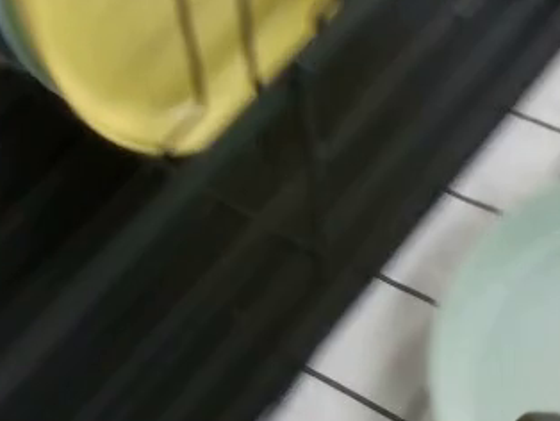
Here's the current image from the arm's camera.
- What is the distance between the camera and the surface at 498,182, in inches? Leave out the unit.
= 17.1
- Which is nearest the camera out of the surface at 34,34 and the surface at 396,150?
= surface at 34,34
- what is distance of the surface at 93,45 to the camera
Measure in inches. Leave out the unit.
= 13.9
- How far is the surface at 439,54 from me, looking through this camera, in inches? Leave out the unit.
= 18.4
- distance the surface at 491,336 and the surface at 439,54
Measure in inches. Leave out the unit.
= 5.4
- How far is the surface at 491,336 from where the picture was taken, in inches? Leave out the unit.
= 15.1
- In this picture, how far from the camera is the surface at 371,75, in inches? Leave out the unit.
= 18.2
